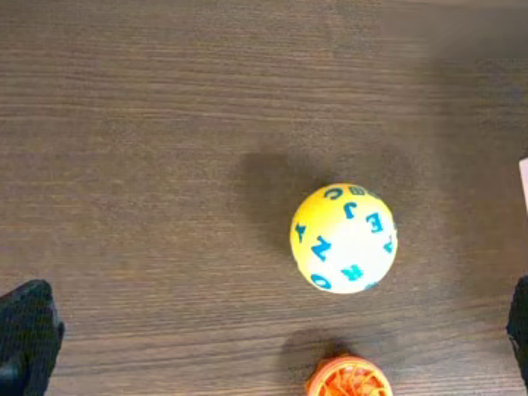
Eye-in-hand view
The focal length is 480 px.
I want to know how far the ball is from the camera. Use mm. Estimated at 270 mm.
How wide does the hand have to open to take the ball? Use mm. About 62 mm across.
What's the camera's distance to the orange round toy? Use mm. Roughly 288 mm from the viewpoint.
